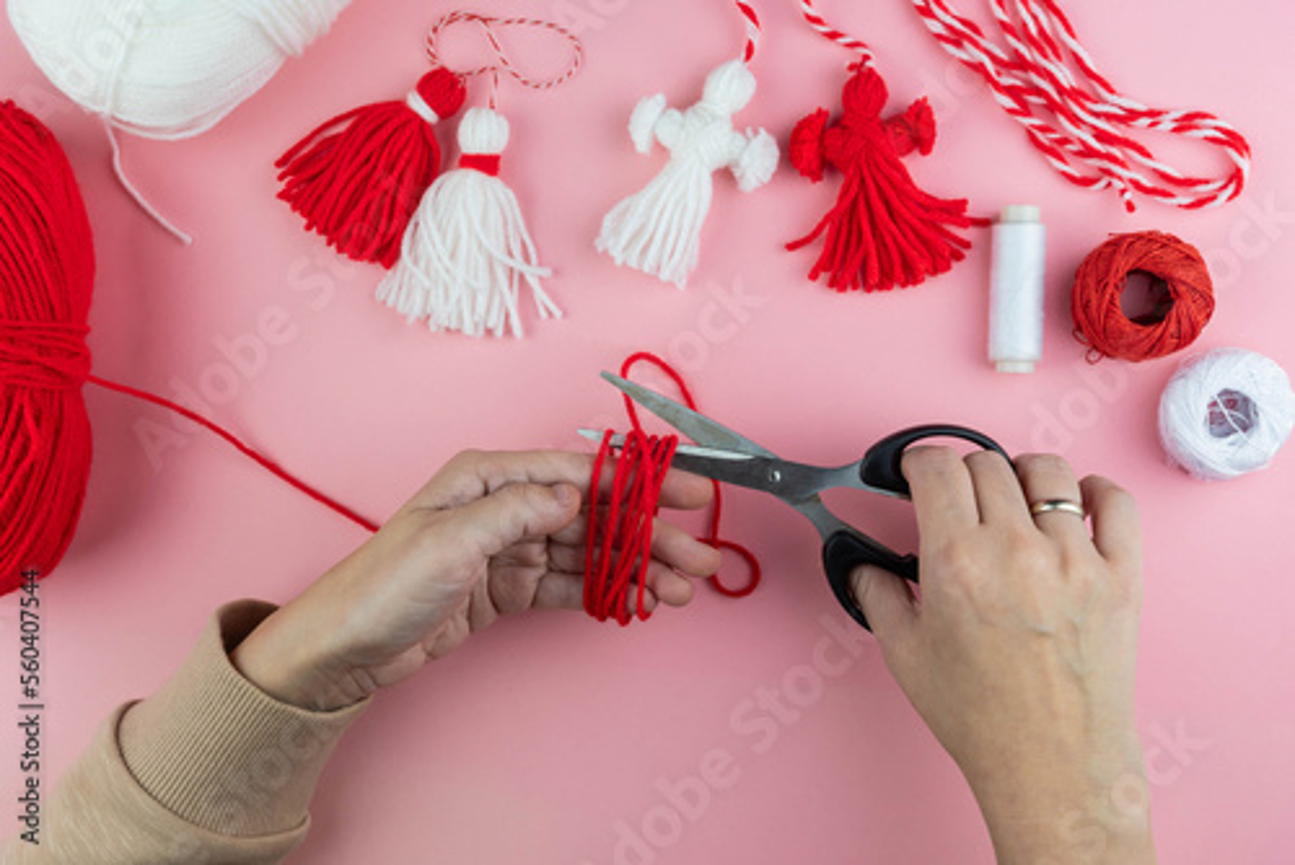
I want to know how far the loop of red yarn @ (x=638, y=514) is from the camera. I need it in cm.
Around 57.3 cm.
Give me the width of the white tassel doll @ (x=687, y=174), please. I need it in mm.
I'd put it at 51 mm.
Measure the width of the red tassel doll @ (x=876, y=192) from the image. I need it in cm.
7.1 cm wide.
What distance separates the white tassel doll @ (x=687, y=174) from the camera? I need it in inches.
Close to 24.2 in.
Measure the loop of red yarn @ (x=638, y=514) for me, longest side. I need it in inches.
close to 3.9 in
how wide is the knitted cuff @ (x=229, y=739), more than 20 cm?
No.
